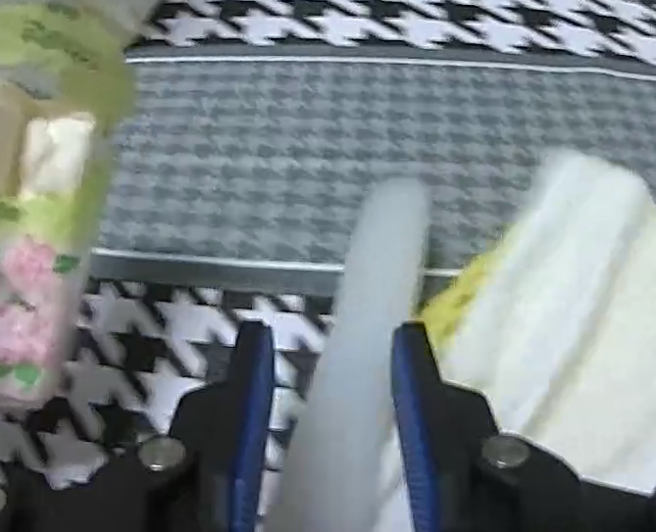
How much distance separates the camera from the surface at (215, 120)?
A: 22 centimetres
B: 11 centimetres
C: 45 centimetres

A

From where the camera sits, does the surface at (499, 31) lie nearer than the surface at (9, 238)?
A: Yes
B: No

B

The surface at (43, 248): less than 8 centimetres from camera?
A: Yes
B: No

B

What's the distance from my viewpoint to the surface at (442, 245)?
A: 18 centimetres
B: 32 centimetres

A

